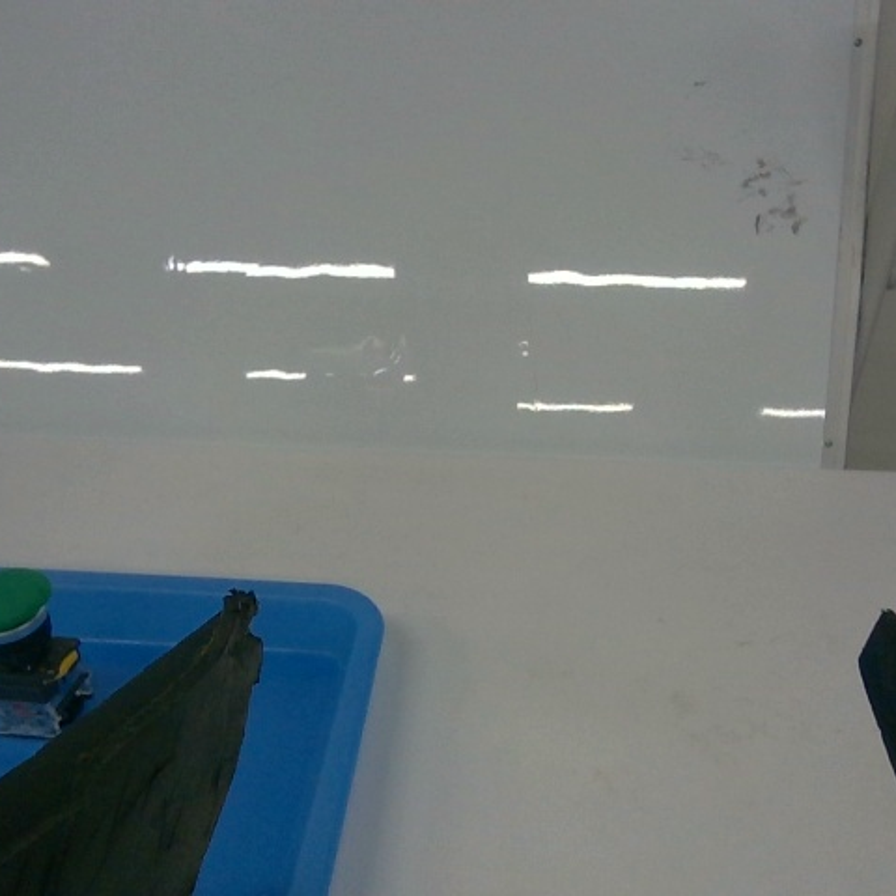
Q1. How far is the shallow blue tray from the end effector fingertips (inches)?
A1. Approximately 10.7 inches

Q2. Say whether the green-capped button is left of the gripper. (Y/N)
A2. Y

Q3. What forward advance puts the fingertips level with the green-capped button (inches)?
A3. Approximately 6.6 inches

